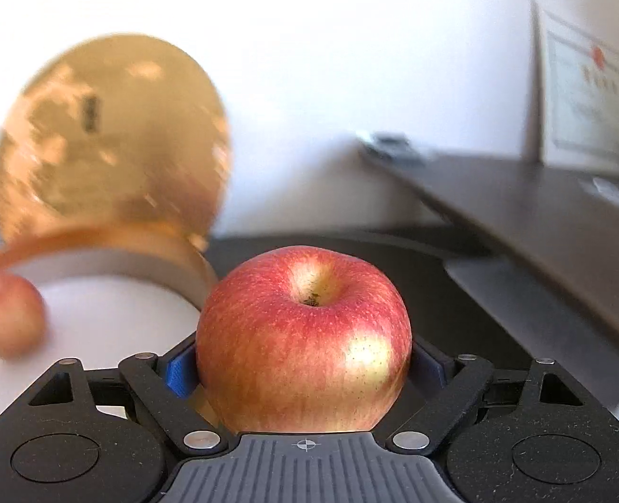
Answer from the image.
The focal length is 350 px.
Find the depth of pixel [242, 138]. 48.6 cm.
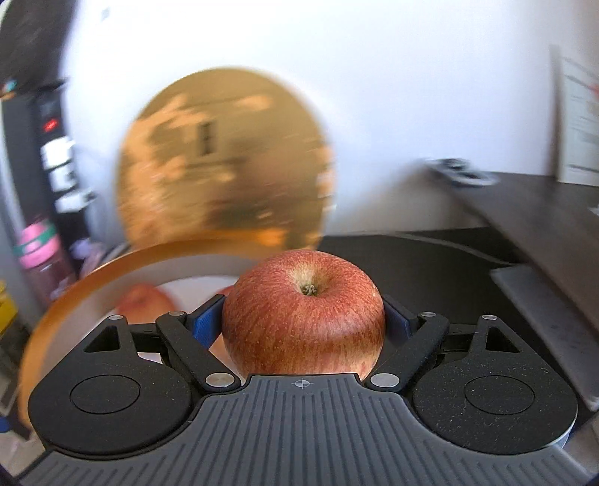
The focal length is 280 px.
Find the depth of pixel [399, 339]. 9.9 cm.
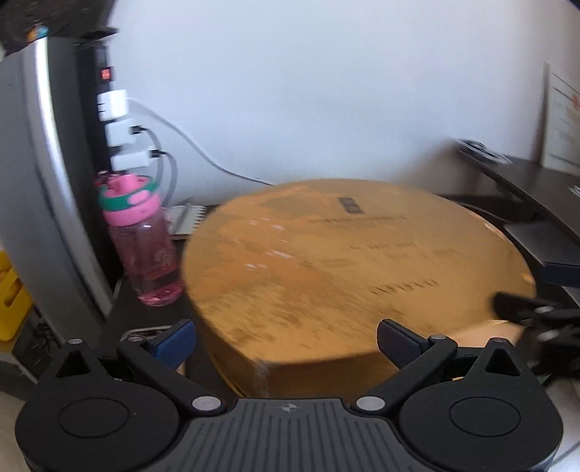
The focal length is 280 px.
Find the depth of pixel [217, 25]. 38.8 cm.
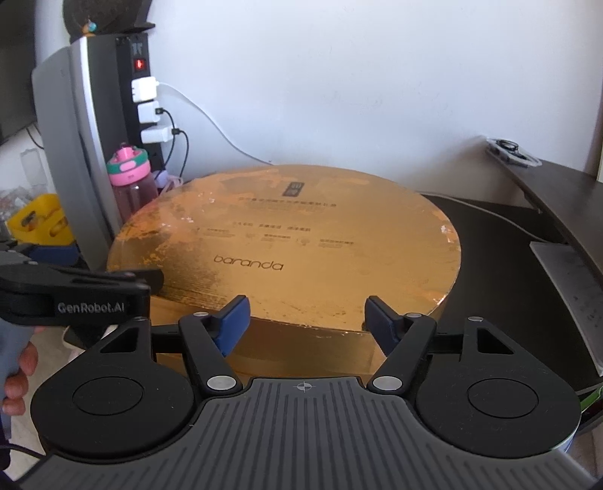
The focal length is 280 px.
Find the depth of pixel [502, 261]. 38.0 cm.
